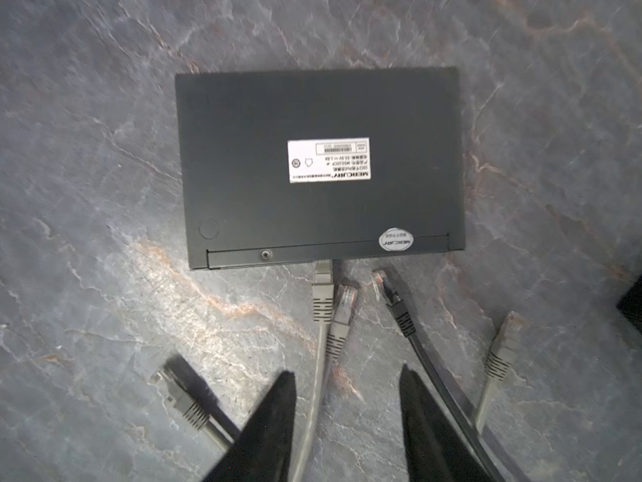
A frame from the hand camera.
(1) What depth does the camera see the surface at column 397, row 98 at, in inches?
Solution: approximately 5.8 in
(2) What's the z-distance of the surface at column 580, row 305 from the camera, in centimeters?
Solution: approximately 17.8 cm
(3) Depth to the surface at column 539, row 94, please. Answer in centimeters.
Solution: approximately 16.9 cm
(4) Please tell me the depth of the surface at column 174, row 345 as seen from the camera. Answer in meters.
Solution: approximately 0.186 m
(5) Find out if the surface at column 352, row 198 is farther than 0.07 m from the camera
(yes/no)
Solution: yes
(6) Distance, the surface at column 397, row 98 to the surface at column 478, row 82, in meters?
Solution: approximately 0.071 m
